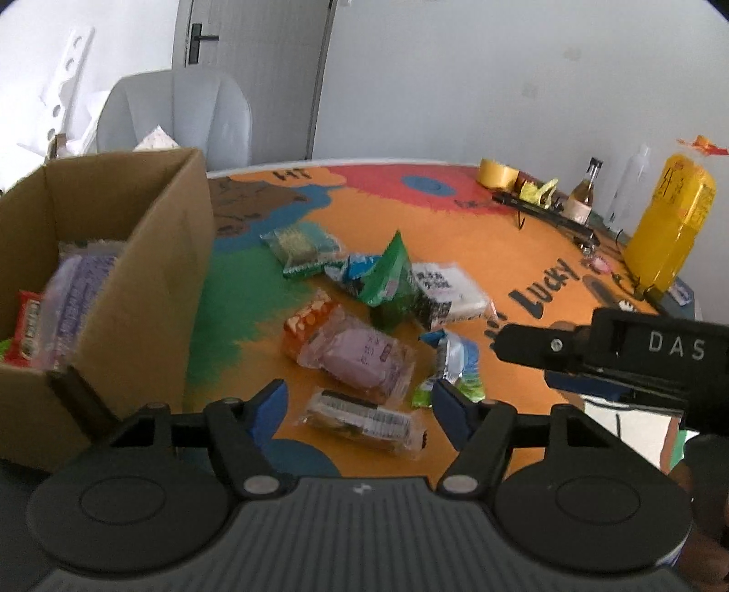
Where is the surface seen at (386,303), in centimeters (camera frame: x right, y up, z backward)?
(1.5, 0.1, -21.1)

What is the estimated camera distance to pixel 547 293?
332 mm

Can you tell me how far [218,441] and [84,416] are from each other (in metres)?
0.05

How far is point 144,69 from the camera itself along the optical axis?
1.10m

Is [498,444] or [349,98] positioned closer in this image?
[498,444]

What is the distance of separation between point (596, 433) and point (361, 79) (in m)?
1.77

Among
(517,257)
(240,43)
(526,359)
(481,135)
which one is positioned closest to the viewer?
(526,359)

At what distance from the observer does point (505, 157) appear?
3.169 ft

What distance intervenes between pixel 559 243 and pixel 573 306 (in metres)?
0.18

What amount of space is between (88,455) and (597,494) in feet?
0.36

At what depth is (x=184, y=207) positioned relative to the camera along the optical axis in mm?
170

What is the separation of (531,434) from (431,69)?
139.9 cm

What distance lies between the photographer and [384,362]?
0.19m

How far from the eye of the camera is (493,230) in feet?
1.42

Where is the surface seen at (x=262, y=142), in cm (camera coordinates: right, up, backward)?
(-58.3, 96.2, -177.9)

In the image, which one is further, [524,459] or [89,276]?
[524,459]

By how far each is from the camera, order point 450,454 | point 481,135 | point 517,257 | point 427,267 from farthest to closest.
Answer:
point 481,135, point 517,257, point 427,267, point 450,454

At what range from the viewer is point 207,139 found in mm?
856

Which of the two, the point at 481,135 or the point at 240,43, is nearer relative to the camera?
the point at 481,135

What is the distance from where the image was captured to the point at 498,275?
337 mm

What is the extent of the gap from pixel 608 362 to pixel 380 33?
5.593 feet

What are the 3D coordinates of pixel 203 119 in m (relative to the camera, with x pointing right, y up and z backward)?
(-0.470, 0.556, -0.823)

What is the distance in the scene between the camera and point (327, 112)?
5.656ft
